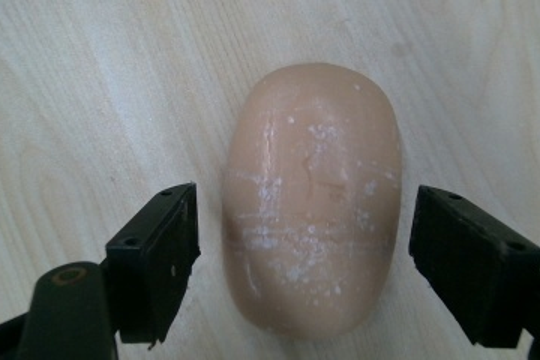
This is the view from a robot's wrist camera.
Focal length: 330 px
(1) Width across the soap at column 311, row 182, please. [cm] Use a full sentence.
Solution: The estimated width of the soap at column 311, row 182 is 5.7 centimeters.
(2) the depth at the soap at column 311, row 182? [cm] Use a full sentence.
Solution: The depth of the soap at column 311, row 182 is 9.9 centimeters.
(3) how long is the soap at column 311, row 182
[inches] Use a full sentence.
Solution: Tip to tip, the soap at column 311, row 182 measures about 3.5 inches.
